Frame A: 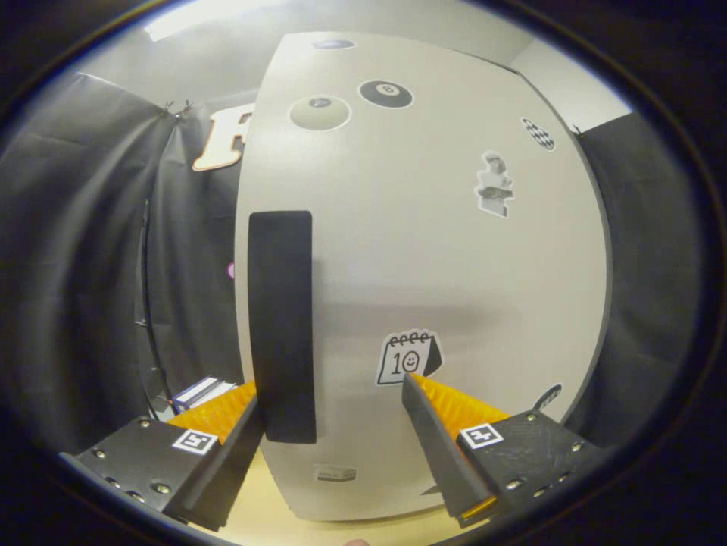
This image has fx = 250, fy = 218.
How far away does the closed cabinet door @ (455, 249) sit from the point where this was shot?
Roughly 6.1 in.
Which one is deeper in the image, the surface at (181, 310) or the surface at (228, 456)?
The surface at (181, 310).
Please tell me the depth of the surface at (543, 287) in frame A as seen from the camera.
Roughly 6.7 in.
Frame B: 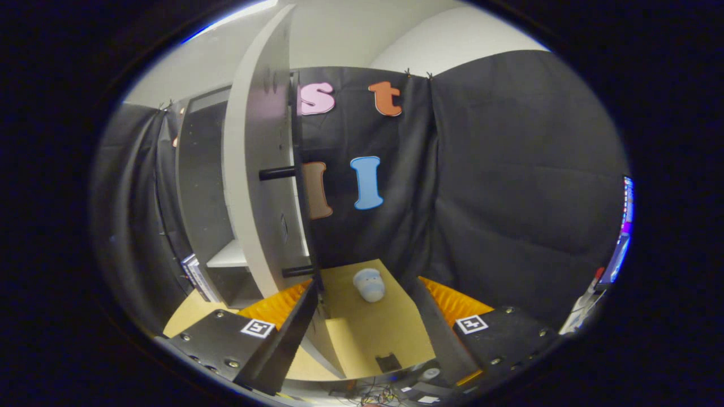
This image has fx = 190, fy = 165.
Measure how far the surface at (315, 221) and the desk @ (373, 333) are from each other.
Roughly 26.7 in.
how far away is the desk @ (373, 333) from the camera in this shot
Roughly 19.8 in.
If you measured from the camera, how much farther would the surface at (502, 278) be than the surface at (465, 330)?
Roughly 25.5 in.
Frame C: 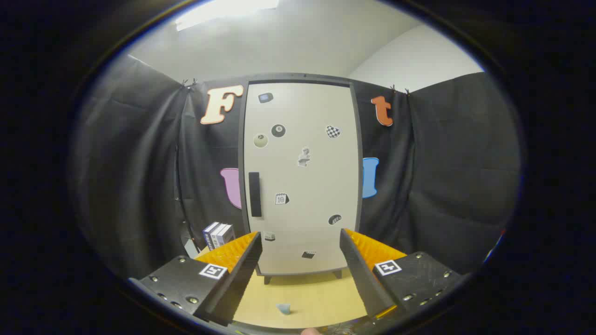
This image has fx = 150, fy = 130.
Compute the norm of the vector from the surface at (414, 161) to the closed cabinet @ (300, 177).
Roughly 43.8 in.
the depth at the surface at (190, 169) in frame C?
Roughly 32.9 in.
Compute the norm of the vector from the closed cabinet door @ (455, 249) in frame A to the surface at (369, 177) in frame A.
Roughly 3.0 in.
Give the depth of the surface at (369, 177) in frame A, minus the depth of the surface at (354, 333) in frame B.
-14.3 in.
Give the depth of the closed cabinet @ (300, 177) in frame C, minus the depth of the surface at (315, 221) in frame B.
-19.6 in.
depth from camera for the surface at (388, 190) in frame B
Roughly 41.3 in.
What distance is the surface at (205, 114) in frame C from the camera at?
Roughly 32.3 in.
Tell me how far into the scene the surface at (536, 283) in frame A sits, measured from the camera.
Roughly 6.6 in.
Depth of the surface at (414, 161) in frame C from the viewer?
Roughly 40.3 in.
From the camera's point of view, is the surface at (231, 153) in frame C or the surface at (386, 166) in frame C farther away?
The surface at (386, 166) in frame C.
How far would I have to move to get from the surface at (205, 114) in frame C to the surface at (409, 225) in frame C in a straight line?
Roughly 74.9 in.
